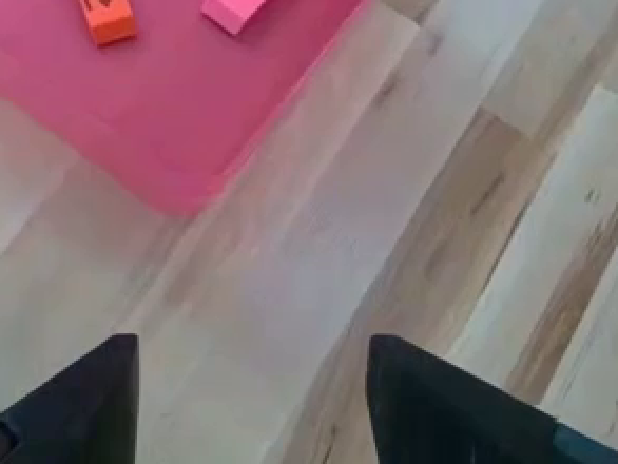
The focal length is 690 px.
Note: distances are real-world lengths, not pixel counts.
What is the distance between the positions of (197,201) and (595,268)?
18.7cm

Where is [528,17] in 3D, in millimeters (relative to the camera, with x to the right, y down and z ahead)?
(109, -109, 373)

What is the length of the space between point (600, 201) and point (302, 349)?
0.165 metres

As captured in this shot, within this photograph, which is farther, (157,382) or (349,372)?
(349,372)

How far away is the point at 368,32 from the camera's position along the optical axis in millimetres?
346

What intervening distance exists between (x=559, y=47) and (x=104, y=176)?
0.787 ft

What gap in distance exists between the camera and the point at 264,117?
31.7 centimetres

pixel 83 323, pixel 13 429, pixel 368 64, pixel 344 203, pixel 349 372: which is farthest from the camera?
pixel 368 64

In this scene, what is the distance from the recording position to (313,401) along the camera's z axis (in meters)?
0.284

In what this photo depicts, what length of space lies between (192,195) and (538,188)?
0.165 m

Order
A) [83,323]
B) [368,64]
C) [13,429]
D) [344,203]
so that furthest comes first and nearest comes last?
[368,64], [344,203], [83,323], [13,429]

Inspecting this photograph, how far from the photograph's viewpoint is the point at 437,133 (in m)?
0.338

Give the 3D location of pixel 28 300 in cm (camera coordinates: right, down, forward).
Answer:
(-11.5, 2.8, 26.5)

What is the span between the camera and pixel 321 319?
0.971 ft

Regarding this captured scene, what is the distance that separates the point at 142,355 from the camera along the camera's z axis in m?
0.271

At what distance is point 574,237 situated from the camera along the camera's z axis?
340 millimetres

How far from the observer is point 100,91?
0.299 m

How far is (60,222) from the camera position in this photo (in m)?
0.278

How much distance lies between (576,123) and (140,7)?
0.722 feet

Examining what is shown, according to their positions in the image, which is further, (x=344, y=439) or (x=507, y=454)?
(x=344, y=439)

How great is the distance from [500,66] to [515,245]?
0.093 m

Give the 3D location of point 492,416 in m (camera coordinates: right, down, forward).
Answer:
(0.020, 0.021, 0.081)

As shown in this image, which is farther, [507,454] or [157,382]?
[157,382]
